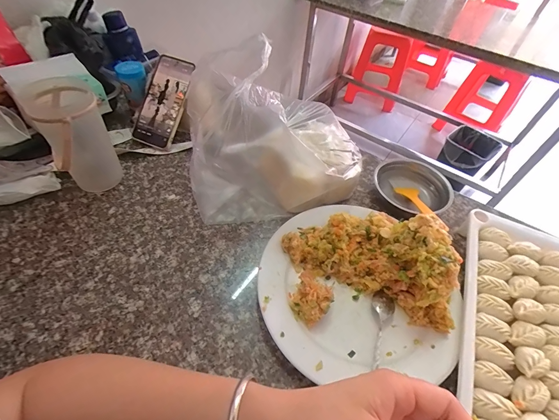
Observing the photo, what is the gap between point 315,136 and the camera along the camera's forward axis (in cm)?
45.7

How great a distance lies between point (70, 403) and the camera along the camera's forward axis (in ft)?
0.710

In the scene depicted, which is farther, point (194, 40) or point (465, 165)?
point (465, 165)

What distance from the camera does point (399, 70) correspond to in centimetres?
199.9

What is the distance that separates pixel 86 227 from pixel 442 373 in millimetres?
488

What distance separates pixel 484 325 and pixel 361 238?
16.2 cm

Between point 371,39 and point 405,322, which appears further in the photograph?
point 371,39

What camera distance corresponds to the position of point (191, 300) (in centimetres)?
36.5

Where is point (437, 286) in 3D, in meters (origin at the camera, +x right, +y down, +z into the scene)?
(0.166, 0.079, 0.307)

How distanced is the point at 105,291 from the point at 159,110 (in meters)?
0.331

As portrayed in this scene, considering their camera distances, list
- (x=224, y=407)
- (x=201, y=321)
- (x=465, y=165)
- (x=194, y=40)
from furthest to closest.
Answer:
(x=465, y=165) > (x=194, y=40) > (x=201, y=321) > (x=224, y=407)

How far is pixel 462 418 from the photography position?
184mm

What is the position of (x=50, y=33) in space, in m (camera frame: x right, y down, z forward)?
(-0.463, -0.356, 0.593)

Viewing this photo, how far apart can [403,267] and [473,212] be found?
0.175m

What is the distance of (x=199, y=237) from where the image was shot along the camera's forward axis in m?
0.425

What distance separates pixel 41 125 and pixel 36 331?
0.247 metres

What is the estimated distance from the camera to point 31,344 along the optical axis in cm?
32.3

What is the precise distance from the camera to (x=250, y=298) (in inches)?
14.59

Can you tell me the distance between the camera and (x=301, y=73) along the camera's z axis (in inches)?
60.47

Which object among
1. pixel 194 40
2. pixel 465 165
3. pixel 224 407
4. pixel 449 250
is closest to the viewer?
pixel 224 407

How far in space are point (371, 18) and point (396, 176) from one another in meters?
0.990

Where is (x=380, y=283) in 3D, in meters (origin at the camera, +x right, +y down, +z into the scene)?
(0.124, 0.090, 0.362)

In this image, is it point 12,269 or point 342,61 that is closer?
point 12,269
